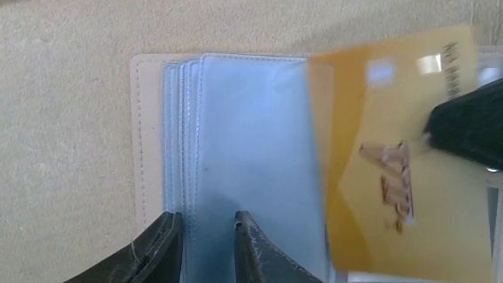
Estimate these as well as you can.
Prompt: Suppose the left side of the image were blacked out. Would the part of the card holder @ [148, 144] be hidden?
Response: Yes.

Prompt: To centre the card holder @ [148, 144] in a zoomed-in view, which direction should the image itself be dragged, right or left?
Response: Right.

